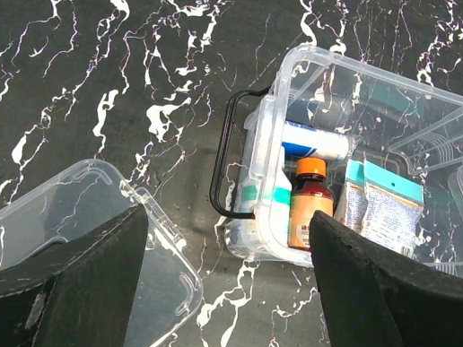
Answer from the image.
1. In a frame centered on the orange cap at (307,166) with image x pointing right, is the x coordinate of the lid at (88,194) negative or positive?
Negative
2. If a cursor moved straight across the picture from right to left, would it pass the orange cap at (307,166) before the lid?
Yes
